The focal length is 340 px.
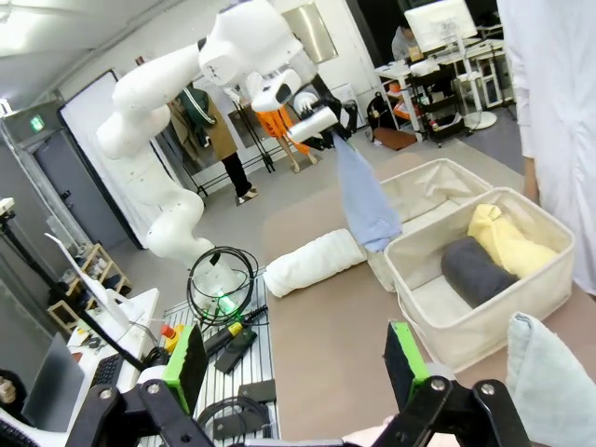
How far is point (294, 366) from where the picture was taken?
0.629 metres

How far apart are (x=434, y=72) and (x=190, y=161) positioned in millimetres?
3183

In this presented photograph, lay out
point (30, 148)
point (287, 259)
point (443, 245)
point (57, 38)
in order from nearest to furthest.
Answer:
point (443, 245) → point (287, 259) → point (57, 38) → point (30, 148)

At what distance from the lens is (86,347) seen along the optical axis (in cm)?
114.4

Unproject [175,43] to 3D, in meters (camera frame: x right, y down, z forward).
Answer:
(-1.572, -2.394, 3.677)

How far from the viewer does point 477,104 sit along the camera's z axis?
9.252ft

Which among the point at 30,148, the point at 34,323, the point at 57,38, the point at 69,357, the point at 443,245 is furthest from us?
the point at 30,148

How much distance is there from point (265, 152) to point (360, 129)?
4.086 ft

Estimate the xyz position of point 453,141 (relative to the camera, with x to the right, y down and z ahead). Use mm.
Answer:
(1472, -846, 2901)

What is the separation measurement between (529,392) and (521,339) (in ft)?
0.259

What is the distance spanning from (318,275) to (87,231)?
4475 millimetres

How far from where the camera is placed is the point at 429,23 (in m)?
2.548

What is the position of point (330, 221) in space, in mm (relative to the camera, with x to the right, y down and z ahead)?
(94, -28, 1002)

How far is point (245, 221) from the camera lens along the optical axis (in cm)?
338.7

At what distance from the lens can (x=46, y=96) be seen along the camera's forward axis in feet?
11.674

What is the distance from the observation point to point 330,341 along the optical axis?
0.646 meters

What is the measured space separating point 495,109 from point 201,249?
11.444ft

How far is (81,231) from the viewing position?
3.799m

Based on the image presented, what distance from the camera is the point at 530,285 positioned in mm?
395

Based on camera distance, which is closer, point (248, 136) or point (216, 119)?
point (216, 119)

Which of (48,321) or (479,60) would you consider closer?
(48,321)

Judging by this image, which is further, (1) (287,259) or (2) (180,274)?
(2) (180,274)

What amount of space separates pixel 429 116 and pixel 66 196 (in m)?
4.551
